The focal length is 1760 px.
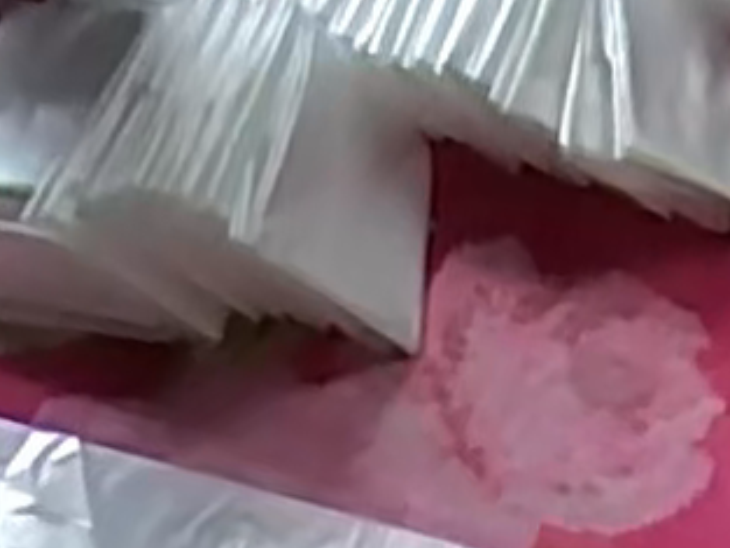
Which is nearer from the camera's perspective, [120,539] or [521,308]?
[120,539]

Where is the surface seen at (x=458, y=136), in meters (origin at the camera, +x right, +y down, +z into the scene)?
(0.028, -0.042, 0.536)

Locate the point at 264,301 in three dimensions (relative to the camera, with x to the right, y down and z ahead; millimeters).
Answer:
(-27, 8, 488)

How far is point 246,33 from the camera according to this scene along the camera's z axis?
1.720 ft

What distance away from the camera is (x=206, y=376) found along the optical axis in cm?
50.4

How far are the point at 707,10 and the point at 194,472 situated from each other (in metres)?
0.221

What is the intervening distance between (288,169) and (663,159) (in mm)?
110

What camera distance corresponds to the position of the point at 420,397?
1.613ft

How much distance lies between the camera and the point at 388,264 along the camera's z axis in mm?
509

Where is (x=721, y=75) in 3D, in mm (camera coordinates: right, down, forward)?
(113, -63, 551)

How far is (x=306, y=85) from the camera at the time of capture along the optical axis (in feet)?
1.669

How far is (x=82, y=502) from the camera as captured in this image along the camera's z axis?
0.471 m

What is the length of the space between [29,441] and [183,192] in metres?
0.079

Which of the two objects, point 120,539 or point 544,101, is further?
point 544,101

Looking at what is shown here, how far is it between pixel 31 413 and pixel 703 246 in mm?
200

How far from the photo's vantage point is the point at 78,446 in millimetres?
486

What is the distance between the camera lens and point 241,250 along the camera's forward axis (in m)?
0.479

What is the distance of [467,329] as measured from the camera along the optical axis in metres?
0.506

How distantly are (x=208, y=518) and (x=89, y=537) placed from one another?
0.030m

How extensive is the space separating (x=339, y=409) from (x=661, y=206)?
11.7cm
